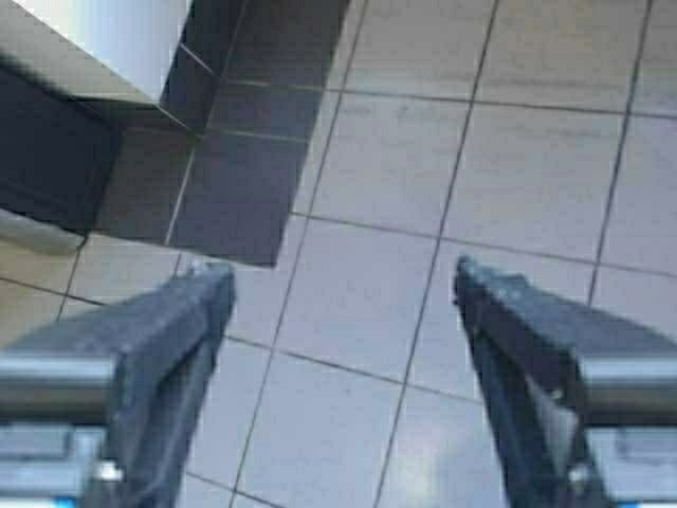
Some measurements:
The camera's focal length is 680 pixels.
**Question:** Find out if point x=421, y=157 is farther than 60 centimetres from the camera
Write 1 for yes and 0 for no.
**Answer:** 1

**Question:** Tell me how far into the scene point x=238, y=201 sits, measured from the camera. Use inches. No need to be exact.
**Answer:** 58 inches

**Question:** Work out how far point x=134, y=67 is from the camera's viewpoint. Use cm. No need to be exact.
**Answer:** 127 centimetres

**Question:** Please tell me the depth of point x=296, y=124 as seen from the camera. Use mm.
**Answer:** 1459 millimetres

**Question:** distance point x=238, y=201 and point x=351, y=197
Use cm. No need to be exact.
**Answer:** 26 centimetres

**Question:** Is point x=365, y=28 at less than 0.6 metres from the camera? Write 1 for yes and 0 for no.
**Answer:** 0

